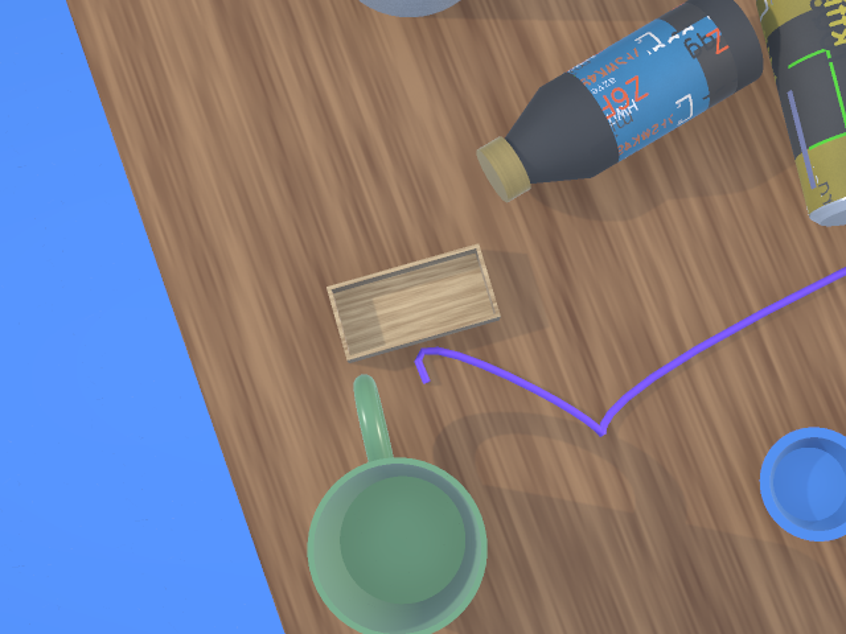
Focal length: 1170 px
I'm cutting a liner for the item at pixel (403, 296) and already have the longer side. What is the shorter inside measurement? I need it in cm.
3
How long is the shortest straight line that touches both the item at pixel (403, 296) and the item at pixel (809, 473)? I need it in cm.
15
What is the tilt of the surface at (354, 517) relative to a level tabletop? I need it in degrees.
1
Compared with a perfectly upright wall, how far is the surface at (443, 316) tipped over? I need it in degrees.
90
